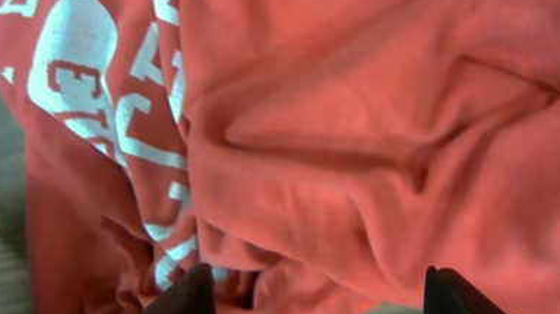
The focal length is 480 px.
From the fingertips, the distance to the red T-shirt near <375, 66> comes to 13.0 centimetres.
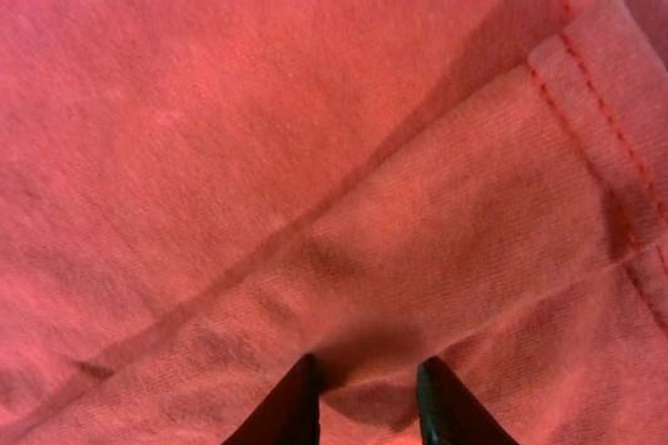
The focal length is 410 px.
From the fingertips, the distance to the red fabric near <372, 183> comes to 4.6 centimetres.
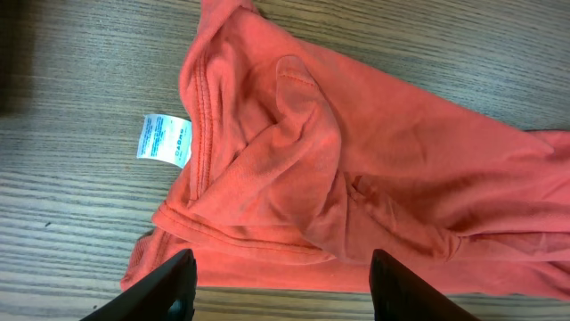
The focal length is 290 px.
From the fingertips, the distance to the red fabric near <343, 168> comes to 13.3 centimetres.
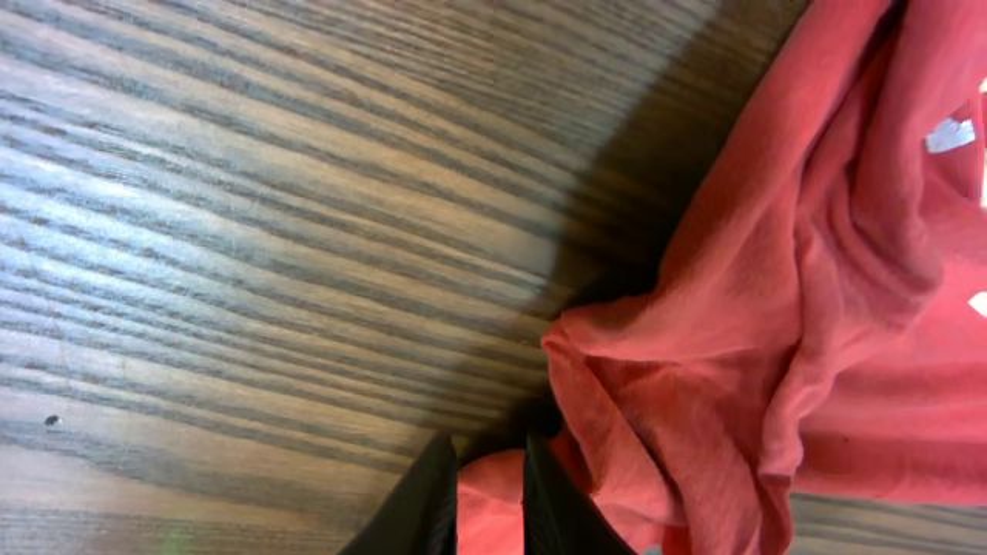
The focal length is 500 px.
From the fingertips, the distance to the small white tag near <950, 136> comes to 13.8 centimetres.
